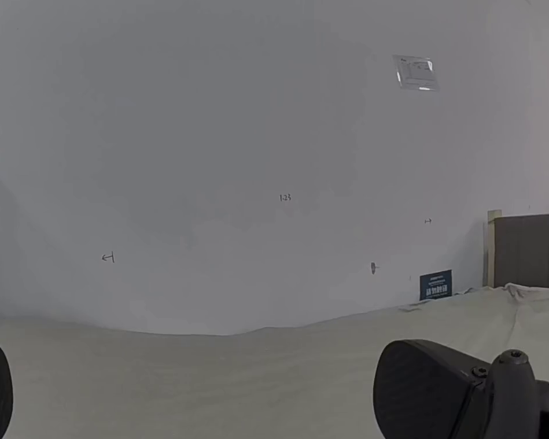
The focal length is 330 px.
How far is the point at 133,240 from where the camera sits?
1071 millimetres

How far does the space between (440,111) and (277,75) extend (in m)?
0.76

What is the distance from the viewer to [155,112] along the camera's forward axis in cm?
108.6

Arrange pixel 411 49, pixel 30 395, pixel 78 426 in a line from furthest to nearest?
1. pixel 411 49
2. pixel 30 395
3. pixel 78 426

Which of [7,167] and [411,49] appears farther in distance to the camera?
[411,49]

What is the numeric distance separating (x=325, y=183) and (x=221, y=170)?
0.38 meters

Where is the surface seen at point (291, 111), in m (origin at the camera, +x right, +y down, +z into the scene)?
(0.075, -0.399, 1.187)

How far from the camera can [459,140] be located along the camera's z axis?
1.34 metres

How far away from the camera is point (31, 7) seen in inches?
37.99

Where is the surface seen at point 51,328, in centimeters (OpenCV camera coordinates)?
(-73.1, 40.4, 90.7)

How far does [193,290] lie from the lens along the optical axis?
1.11 meters

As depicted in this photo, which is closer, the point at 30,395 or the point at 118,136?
the point at 30,395

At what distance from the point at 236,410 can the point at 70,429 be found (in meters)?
0.31

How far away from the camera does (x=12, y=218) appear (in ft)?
3.21

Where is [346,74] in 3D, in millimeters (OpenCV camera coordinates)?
(313, -570, 1237)

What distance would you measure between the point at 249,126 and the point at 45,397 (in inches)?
40.82

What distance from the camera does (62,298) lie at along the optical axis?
3.339 ft

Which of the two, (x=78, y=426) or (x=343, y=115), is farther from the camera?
(x=343, y=115)

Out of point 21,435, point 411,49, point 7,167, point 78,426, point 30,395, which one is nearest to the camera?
point 21,435

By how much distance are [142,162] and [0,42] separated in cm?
93.4

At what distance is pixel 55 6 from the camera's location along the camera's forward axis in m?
0.99

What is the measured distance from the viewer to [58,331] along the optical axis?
903 mm

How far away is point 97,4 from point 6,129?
2.198 ft
